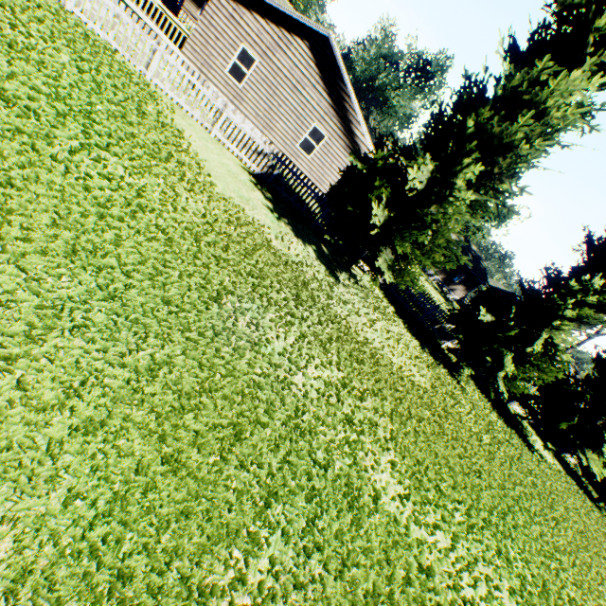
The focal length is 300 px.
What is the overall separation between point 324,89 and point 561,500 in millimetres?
22324

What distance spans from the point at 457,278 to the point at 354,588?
44.6 m

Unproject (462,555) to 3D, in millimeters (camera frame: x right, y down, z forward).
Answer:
(2841, 4493, 5395)

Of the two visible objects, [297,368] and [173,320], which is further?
[297,368]

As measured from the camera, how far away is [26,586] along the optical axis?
191 cm

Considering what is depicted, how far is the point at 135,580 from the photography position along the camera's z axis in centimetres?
224

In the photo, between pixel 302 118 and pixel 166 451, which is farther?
pixel 302 118

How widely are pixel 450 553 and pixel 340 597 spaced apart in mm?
3167

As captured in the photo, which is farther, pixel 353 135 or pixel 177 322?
pixel 353 135

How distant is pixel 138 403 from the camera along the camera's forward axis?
10.1 feet

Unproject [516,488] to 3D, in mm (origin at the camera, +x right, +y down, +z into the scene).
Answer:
(6959, 6033, 9875)

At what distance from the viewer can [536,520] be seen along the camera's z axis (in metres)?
9.39

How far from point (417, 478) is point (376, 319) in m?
5.44

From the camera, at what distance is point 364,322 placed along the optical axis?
971 centimetres

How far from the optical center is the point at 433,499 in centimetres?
589

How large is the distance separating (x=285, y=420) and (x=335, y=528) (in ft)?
4.68

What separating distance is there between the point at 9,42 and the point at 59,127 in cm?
242

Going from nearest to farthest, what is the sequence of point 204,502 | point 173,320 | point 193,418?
point 204,502, point 193,418, point 173,320

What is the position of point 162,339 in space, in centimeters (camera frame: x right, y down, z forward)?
(-175, 45, 378)

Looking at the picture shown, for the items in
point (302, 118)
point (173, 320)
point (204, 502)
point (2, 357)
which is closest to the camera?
point (2, 357)

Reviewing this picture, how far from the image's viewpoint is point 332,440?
4.87 metres

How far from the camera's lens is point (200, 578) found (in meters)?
2.53

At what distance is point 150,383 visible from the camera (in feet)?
10.7
